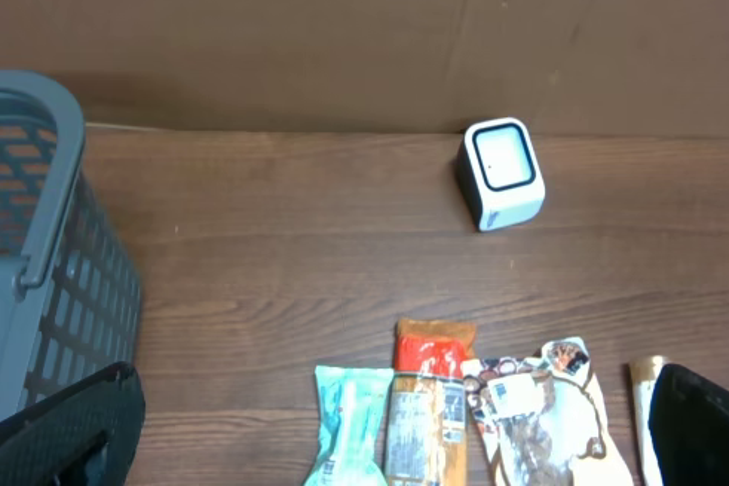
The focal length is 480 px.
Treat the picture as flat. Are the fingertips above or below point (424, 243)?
below
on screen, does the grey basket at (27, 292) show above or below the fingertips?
above
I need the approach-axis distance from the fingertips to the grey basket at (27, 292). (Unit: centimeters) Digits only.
18.1
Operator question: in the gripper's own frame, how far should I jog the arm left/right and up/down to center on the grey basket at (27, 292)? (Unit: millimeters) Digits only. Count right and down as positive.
[-231, 102]
